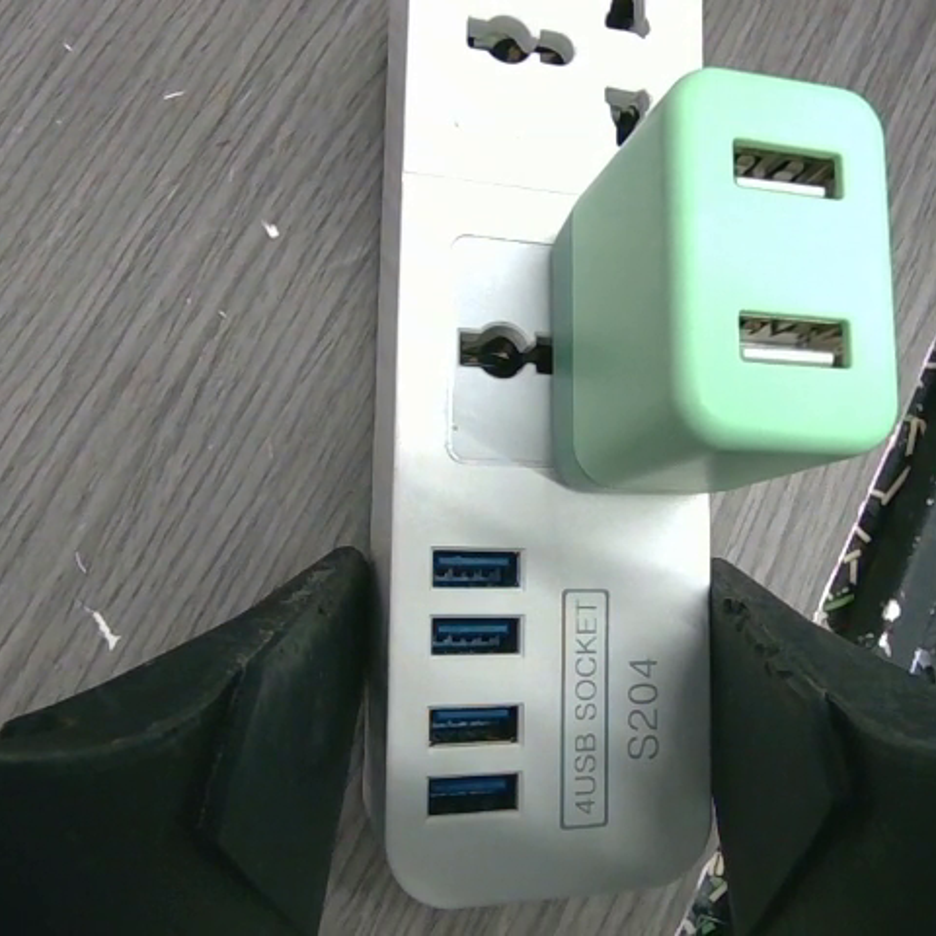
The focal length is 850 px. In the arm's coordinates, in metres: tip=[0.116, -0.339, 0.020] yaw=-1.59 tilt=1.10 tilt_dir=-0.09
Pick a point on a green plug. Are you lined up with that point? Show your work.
Green plug: at (722, 248)
Going straight down, the gripper lands at: (527, 574)
Offset right in the image ≈ 0.010 m
Offset up in the image ≈ 0.025 m
Image right, in the arm's axes = (cos(yaw), sin(yaw)) = (cos(-1.59), sin(-1.59)) = (-0.019, -1.000)
Image up, in the arm's axes = (-sin(yaw), cos(yaw)) = (1.000, -0.019)
Move = offset right · image right + offset up · image up = 0.010 · (-0.019, -1.000) + 0.025 · (1.000, -0.019) = (0.025, -0.010) m
New position = tip + move = (0.116, -0.339) + (0.025, -0.010) = (0.141, -0.349) m
Distance to move = √(0.025² + (-0.010)²) = 0.027 m
Lined up (within 0.02 m)? 0.027 ≥ 0.02, so no
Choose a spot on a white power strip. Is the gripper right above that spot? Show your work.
White power strip: at (550, 804)
Going straight down, the gripper lands at: (527, 574)
Offset right in the image ≈ 0.000 m
Offset up in the image ≈ -0.034 m
Image right, in the arm's axes = (cos(yaw), sin(yaw)) = (cos(-1.59), sin(-1.59)) = (-0.019, -1.000)
Image up, in the arm's axes = (-sin(yaw), cos(yaw)) = (1.000, -0.019)
Move = offset right · image right + offset up · image up = 0.000 · (-0.019, -1.000) + (-0.034) · (1.000, -0.019) = (-0.034, 0.001) m
New position = tip + move = (0.116, -0.339) + (-0.034, 0.001) = (0.082, -0.338) m
Distance to move = √((-0.034)² + 0.001²) = 0.034 m
Lined up (within 0.02 m)? 0.034 ≥ 0.02, so no
